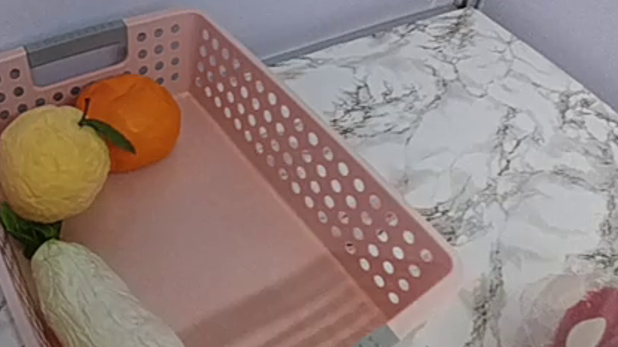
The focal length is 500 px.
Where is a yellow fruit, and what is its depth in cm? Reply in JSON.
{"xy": [52, 160], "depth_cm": 27.9}
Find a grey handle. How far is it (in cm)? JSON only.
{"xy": [90, 37], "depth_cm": 35.9}
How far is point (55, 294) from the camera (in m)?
0.244
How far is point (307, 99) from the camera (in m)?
0.468
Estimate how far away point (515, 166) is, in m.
0.436
